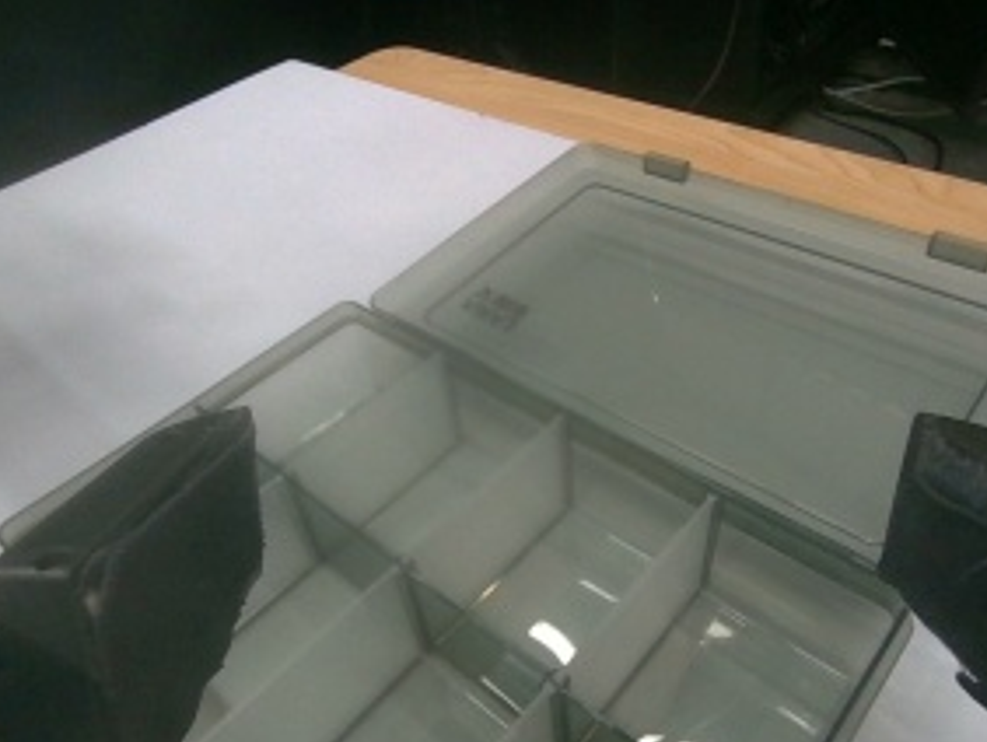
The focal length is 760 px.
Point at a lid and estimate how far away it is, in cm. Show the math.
Pixel: (736, 320)
Endpoints: (511, 193), (980, 422)
Apparent size = √((980 − 511)² + (422 − 193)²) = 522 px
True size ≈ 20.2 cm
Depth = focal length × true size / apparent size = 760 × 20.2 / 522 = 29.4 cm
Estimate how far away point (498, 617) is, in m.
0.217
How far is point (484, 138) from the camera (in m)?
0.436
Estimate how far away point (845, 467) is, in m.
0.234
